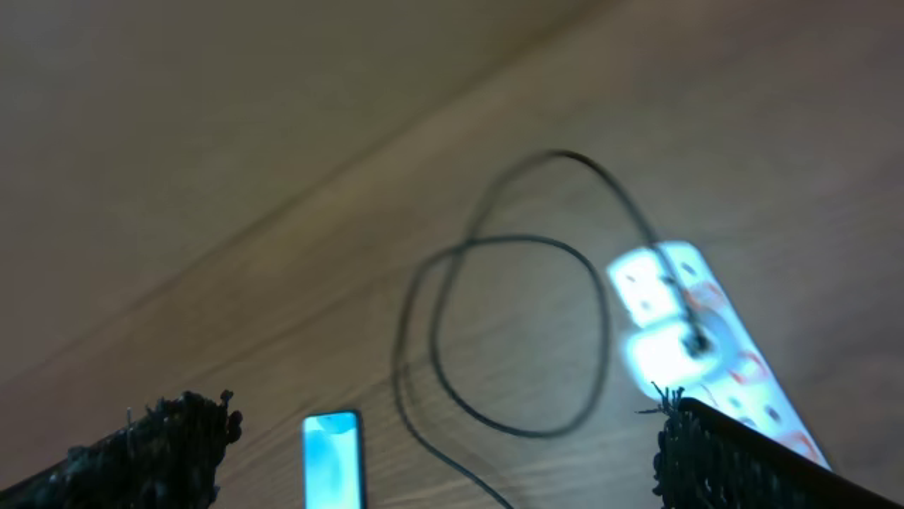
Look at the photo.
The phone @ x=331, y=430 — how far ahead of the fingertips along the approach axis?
For the fingertips to be even with the phone @ x=331, y=430, the arm must advance 29 cm.

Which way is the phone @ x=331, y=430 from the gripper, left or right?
With the gripper as reference, the phone @ x=331, y=430 sits to the left.

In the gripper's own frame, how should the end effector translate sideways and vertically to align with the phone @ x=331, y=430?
The sideways and vertical offset from the gripper's axis to the phone @ x=331, y=430 is 13 cm to the left and 30 cm down.

